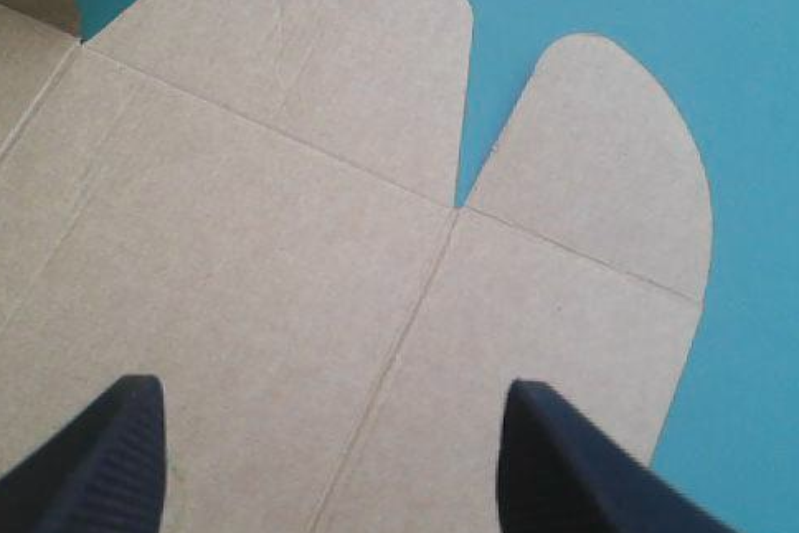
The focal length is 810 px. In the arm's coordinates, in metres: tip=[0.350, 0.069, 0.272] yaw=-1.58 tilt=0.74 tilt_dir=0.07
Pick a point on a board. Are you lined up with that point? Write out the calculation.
Board: at (294, 327)
Where the gripper would land if it went straight down: (354, 500)
Gap right in the image ≈ -0.024 m
Gap up in the image ≈ 0.062 m
Image right, in the arm's axes = (cos(yaw), sin(yaw)) = (cos(-1.58), sin(-1.58)) = (-0.009, -1.000)
Image up, in the arm's axes = (-sin(yaw), cos(yaw)) = (1.000, -0.009)
Move = gap right × image right + gap up × image up = -0.024 × (-0.009, -1.000) + 0.062 × (1.000, -0.009) = (0.062, 0.023) m
New position = tip + move = (0.350, 0.069) + (0.062, 0.023) = (0.412, 0.092) m
Length of the move = √(0.062² + 0.023²) = 0.066 m
Lined up (within 0.02 m)? 0.066 ≥ 0.02, so no
